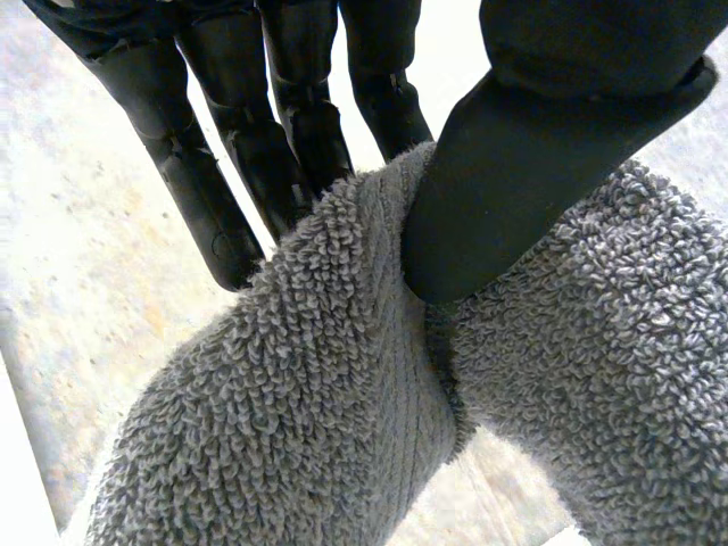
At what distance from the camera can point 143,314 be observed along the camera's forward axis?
71.4 cm

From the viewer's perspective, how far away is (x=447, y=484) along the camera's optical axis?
0.689 metres

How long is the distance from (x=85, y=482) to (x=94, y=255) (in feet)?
1.150

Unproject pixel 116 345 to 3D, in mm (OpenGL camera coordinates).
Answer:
(-392, -108, -700)

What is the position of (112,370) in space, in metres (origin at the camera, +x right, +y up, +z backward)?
(-0.394, -0.146, -0.690)

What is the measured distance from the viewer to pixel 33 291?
70.9 centimetres

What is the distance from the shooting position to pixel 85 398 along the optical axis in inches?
26.57

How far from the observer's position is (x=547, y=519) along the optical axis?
68.9 centimetres

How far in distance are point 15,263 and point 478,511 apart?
834mm

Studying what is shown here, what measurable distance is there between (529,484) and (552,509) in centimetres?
5.0

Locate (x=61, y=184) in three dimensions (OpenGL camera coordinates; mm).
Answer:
(-520, 158, -759)

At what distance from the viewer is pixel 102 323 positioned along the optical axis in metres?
0.708

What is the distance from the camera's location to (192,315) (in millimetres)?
718

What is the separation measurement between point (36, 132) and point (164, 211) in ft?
0.888

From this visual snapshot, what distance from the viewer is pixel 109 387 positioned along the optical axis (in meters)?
0.682

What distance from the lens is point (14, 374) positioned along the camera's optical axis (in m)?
0.672

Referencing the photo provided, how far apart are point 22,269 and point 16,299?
0.051 meters

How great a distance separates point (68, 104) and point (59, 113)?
2.3 centimetres
